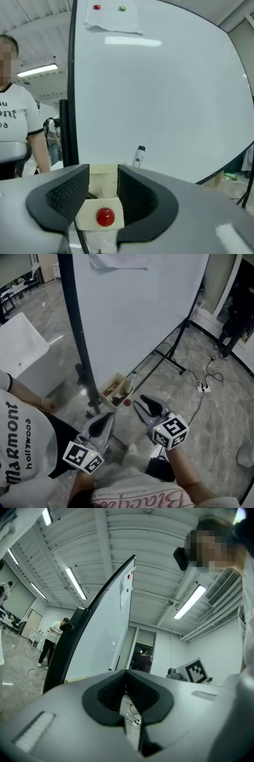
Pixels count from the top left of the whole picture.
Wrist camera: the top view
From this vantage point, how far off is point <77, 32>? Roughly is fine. Looks like 22 cm.
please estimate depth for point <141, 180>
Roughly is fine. 8 cm, roughly.
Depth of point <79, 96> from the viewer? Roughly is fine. Estimated at 23 cm.
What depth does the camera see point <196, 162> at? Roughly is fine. Around 31 cm.
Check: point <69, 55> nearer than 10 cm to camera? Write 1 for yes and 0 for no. 0
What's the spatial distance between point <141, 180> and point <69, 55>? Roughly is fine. Looks like 32 cm.
